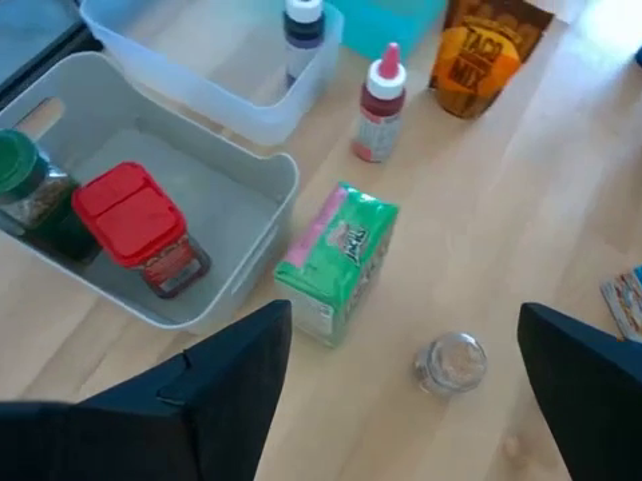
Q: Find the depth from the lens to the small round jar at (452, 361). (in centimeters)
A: Roughly 27.6 cm.
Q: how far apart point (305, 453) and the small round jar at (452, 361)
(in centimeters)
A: roughly 12.5 cm
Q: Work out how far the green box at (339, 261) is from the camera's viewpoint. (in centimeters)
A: Somewhere near 22.8 cm.
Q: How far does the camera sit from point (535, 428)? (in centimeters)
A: Around 31.4 cm.
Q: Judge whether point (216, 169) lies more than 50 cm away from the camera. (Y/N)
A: N.
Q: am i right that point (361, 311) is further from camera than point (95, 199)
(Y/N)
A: Y.
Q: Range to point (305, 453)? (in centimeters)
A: Looks like 30.7 cm.
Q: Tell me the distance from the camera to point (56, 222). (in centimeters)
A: Around 29.6 cm.
